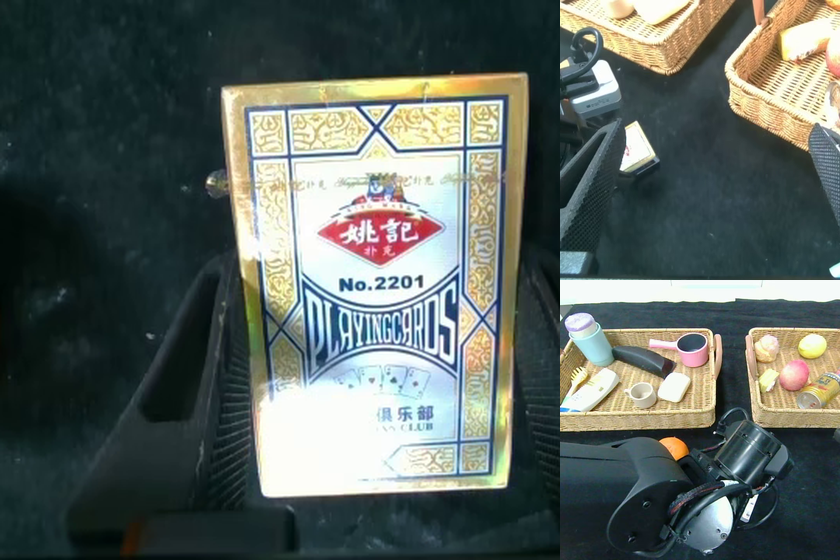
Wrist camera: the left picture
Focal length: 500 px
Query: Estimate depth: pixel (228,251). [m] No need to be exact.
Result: Roughly 0.12 m
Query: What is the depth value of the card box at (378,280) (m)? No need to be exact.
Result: Roughly 0.11 m
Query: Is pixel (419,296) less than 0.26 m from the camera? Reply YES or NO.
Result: YES
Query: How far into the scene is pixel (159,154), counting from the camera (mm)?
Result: Roughly 120 mm
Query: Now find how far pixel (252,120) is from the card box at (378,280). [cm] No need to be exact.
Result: Roughly 4 cm
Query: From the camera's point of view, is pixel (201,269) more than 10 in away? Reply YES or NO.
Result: NO
